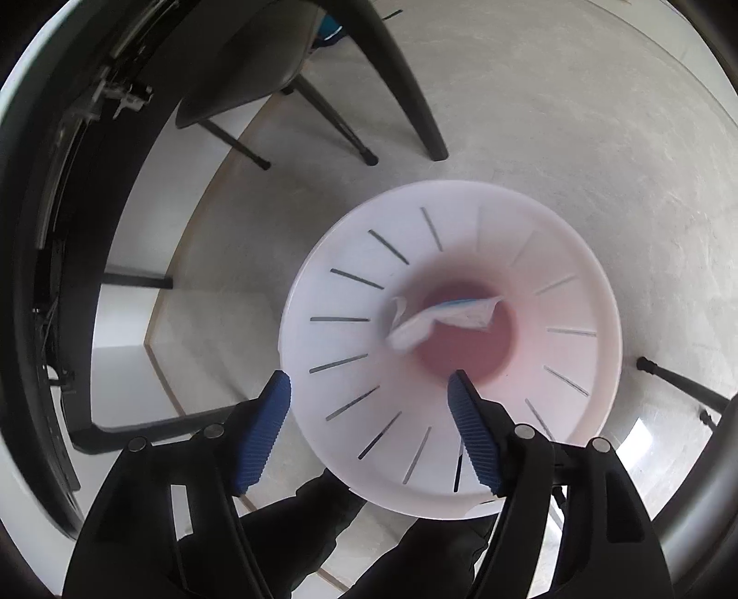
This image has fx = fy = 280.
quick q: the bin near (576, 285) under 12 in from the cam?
Yes

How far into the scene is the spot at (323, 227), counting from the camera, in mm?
Around 829 mm

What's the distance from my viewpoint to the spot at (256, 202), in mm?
Around 939 mm

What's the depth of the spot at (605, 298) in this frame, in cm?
Around 15.3 cm

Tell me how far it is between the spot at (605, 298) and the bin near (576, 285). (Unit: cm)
Around 3.2 cm

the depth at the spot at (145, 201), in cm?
Around 83.2 cm

